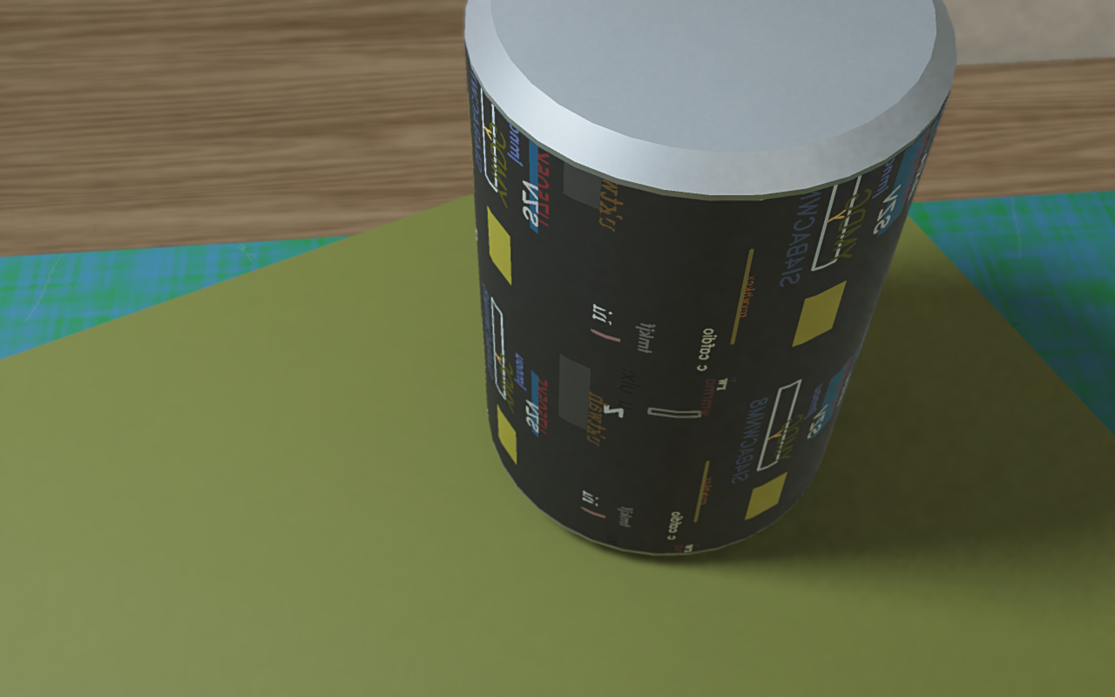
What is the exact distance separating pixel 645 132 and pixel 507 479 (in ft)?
0.370

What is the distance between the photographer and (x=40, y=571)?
242 mm

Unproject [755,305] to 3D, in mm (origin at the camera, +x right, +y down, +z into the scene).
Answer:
(30, -6, 180)

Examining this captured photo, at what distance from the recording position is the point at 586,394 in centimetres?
20.5

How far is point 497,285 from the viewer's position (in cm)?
20.5

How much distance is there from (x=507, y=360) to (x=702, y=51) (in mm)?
71

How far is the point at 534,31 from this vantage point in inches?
6.87

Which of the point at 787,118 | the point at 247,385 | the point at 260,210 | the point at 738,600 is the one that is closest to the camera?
the point at 787,118

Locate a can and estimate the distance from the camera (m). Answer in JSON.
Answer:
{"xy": [687, 243], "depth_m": 0.169}

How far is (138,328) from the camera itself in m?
0.280

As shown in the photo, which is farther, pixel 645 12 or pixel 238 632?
pixel 238 632

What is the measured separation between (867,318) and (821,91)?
0.173ft

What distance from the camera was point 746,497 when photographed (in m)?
0.229

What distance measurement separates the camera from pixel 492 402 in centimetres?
24.3

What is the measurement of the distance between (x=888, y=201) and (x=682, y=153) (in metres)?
0.036

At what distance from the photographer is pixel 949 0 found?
139.5cm

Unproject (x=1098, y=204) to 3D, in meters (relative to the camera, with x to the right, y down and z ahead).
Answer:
(0.139, -0.037, 0.310)
